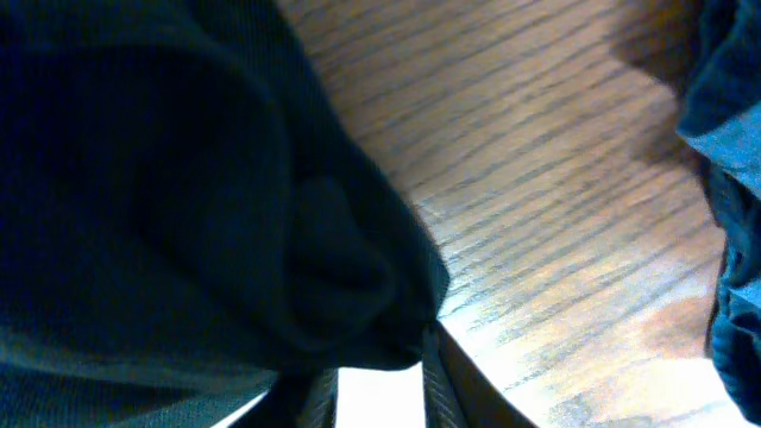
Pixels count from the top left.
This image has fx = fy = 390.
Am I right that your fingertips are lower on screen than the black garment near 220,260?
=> yes
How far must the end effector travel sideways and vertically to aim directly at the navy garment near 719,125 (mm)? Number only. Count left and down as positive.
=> [-62, -57]
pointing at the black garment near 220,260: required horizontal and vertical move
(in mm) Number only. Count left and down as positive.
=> [32, -29]
